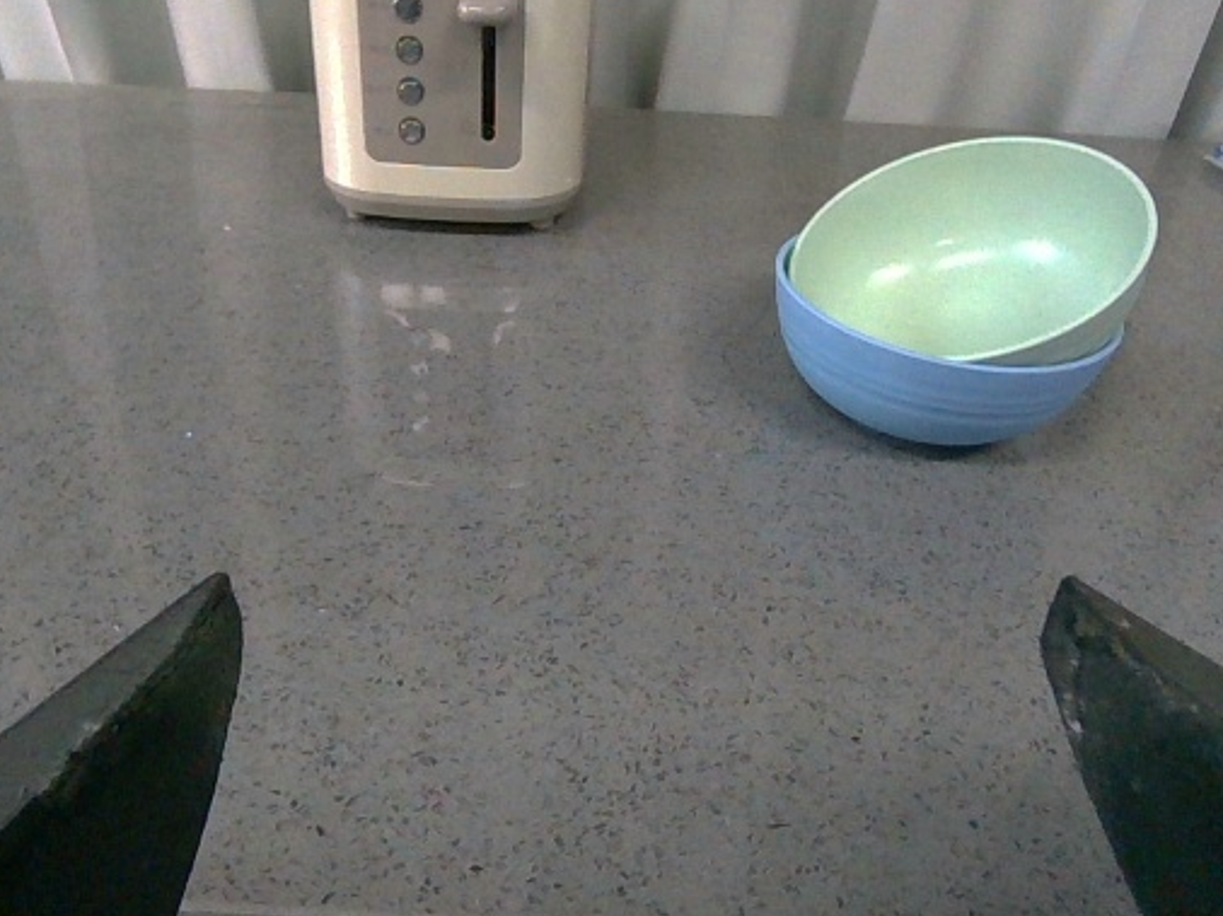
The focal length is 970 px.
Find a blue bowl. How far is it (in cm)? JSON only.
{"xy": [912, 395], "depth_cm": 36.4}
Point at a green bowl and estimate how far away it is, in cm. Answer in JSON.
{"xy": [997, 250], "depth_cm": 42.7}
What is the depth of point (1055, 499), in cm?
36.7
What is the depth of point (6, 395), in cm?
40.2
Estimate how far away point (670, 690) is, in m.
0.282
